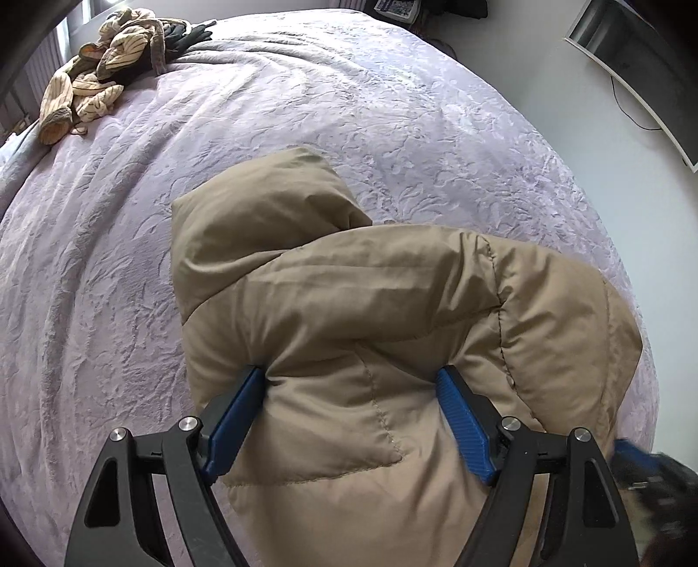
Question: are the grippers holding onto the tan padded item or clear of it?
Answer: holding onto it

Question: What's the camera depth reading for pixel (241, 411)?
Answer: 3.6 inches.

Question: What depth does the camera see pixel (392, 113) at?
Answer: It's 11.6 inches away.

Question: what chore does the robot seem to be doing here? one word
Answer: folding

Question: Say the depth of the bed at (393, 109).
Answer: Its depth is about 11.8 inches.

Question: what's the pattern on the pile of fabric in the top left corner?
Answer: some of the cream and tan fabric has dark stripes.

